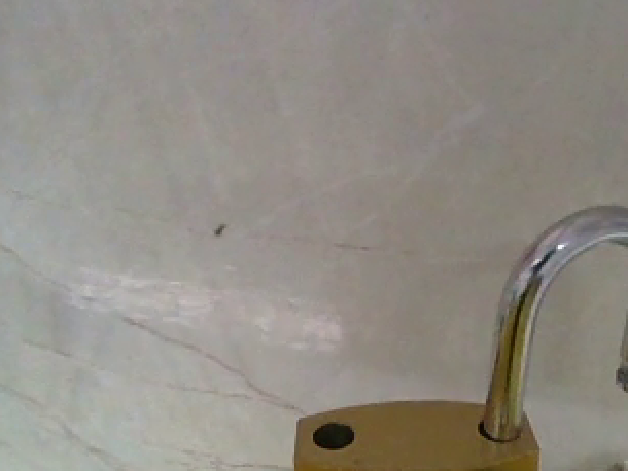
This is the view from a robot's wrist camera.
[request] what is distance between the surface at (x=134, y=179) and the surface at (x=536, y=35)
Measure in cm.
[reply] 5.9 centimetres
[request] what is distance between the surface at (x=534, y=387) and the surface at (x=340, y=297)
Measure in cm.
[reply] 3.0 centimetres
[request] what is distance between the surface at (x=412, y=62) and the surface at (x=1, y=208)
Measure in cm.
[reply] 6.6 centimetres
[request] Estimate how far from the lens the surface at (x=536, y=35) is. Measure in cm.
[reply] 9.5 centimetres
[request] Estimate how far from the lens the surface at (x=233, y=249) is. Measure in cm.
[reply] 11.6 centimetres
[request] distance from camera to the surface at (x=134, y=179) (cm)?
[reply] 11.7 centimetres
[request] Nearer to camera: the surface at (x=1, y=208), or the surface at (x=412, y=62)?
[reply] The surface at (x=412, y=62)
